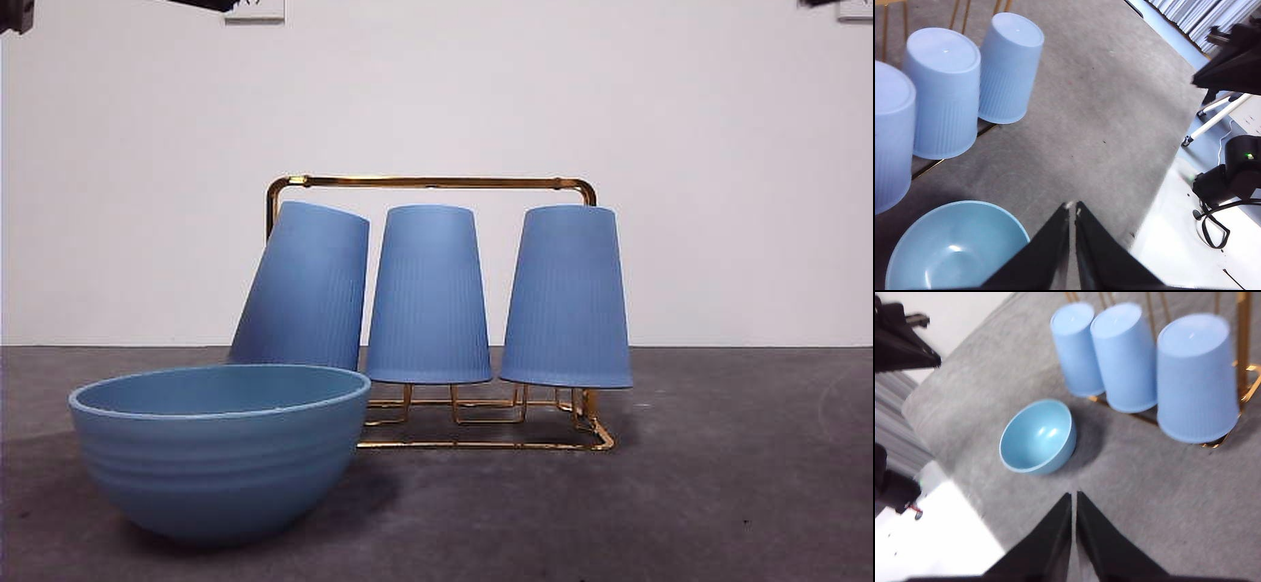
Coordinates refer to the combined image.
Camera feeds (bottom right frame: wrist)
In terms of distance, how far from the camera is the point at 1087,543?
8.9cm

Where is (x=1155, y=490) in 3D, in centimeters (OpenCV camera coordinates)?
(9.8, 6.5, 32.4)

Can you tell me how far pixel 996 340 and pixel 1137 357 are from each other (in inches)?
21.28

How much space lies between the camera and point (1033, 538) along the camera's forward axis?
0.273 ft

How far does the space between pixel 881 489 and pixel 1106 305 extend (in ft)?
1.793

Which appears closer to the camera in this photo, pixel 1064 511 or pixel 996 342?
pixel 1064 511

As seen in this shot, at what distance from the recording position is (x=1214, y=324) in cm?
23.1

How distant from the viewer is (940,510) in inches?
18.64

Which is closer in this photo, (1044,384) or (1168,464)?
(1168,464)

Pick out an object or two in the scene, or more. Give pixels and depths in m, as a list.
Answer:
- bowl (1037, 437): 0.436 m
- white floor (941, 533): 0.443 m
- cups (1192, 376): 0.236 m

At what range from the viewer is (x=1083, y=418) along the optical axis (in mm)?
438

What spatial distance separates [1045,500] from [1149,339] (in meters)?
0.249

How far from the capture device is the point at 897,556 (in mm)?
461

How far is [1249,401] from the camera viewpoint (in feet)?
1.084

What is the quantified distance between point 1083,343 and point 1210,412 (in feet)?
0.537

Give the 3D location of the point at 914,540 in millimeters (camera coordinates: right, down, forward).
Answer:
(-267, 177, 463)

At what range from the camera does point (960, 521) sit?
0.438 m

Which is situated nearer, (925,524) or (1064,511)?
(1064,511)
